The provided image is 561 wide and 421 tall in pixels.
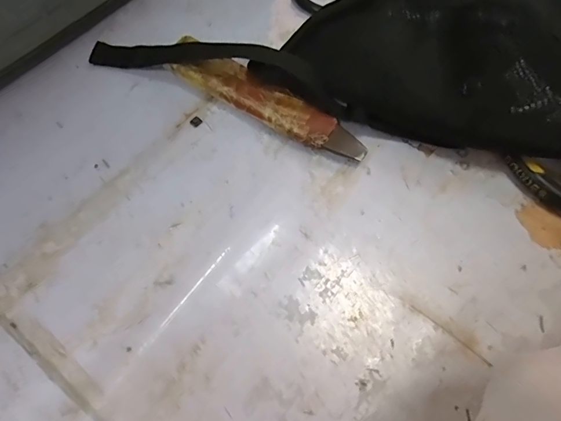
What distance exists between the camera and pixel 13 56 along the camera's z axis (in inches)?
12.52

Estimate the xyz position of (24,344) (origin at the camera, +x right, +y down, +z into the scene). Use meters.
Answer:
(-0.167, 0.087, 0.254)

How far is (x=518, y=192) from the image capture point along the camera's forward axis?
316mm

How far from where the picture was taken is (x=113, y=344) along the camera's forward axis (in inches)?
10.18

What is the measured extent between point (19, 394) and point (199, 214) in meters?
0.160

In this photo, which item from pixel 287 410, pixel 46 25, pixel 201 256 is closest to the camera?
pixel 287 410

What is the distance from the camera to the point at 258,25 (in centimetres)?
36.9

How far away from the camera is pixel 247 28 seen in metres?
0.367

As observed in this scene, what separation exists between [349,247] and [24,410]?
23.6cm

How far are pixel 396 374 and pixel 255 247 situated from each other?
130 mm

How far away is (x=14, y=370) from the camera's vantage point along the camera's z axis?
0.249 m

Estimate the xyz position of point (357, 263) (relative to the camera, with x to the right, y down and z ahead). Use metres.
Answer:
(0.057, 0.039, 0.288)

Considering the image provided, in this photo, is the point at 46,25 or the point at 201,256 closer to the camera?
the point at 201,256

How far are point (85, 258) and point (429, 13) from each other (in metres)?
0.311

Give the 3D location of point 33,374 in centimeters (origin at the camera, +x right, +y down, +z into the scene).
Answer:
(-15.7, 10.5, 24.8)

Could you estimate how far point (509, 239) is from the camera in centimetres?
30.0

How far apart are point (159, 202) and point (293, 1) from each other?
24.1 cm

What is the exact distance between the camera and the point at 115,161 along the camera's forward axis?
1.015ft

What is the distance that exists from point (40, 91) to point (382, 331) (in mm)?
335

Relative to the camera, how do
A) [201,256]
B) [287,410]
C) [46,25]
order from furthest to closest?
[46,25] > [201,256] > [287,410]

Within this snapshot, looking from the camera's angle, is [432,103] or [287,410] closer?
[287,410]

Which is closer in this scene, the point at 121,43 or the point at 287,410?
the point at 287,410

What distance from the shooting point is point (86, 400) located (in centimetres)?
24.4
